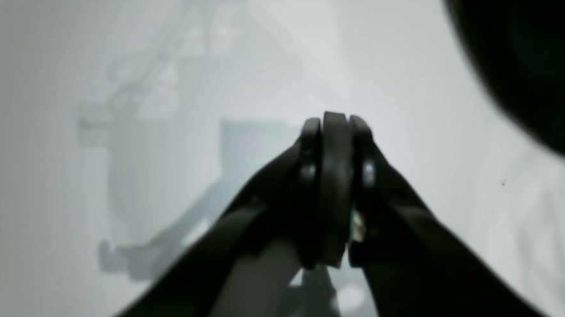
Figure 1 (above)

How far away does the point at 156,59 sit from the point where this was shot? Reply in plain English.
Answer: From the look of it, the point at 156,59 is 0.214m from the camera.
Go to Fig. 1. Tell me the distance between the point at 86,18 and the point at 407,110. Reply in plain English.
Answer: Straight-line distance, the point at 86,18 to the point at 407,110: 0.195m.
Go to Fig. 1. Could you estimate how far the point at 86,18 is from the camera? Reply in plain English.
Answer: From where the picture was taken, the point at 86,18 is about 0.218m away.
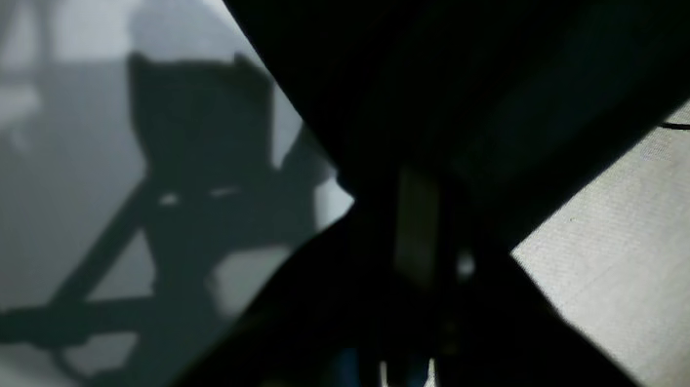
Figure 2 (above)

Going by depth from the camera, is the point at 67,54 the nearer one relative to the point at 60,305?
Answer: yes
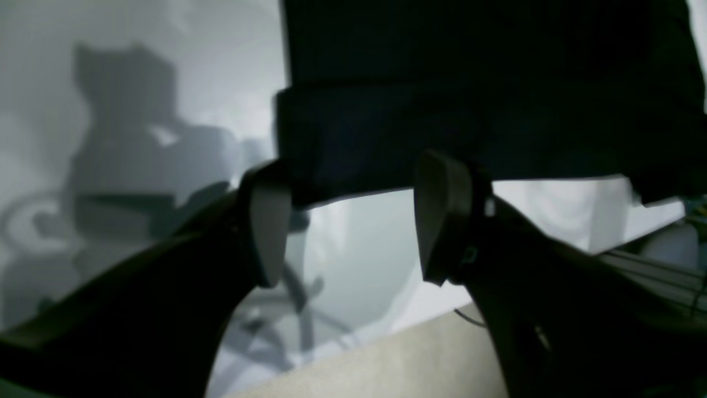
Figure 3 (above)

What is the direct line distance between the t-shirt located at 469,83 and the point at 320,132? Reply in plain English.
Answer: The distance separating the t-shirt located at 469,83 and the point at 320,132 is roughly 0.145m.
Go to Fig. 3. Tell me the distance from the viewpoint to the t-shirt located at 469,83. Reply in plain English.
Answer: The camera is separated from the t-shirt located at 469,83 by 0.261m.
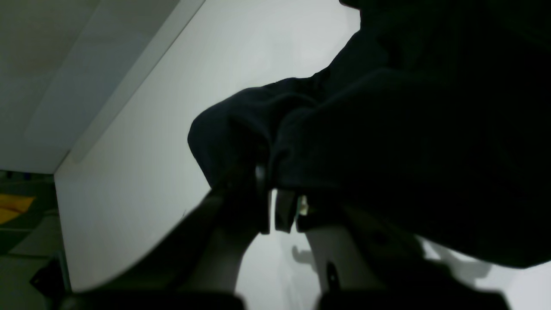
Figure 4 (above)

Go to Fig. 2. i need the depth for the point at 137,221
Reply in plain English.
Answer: Relative to the camera, the point at 137,221 sits at a depth of 0.187m.
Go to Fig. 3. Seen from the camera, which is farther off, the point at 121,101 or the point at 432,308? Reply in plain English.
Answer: Between the point at 121,101 and the point at 432,308, the object deeper in the scene is the point at 432,308.
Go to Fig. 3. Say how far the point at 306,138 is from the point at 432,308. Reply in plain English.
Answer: distance from the point at 306,138 to the point at 432,308 is roughly 0.187m
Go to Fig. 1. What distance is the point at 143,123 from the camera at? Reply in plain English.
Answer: The point at 143,123 lies at roughly 0.210m from the camera.
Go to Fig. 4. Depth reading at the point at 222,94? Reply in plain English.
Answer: The camera is separated from the point at 222,94 by 0.352m.
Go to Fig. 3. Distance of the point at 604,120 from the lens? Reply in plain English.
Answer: The distance between the lens and the point at 604,120 is 0.334m.
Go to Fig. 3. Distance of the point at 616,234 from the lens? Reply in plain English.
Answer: The point at 616,234 has a depth from the camera of 0.398m.
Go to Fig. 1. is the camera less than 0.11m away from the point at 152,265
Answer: no
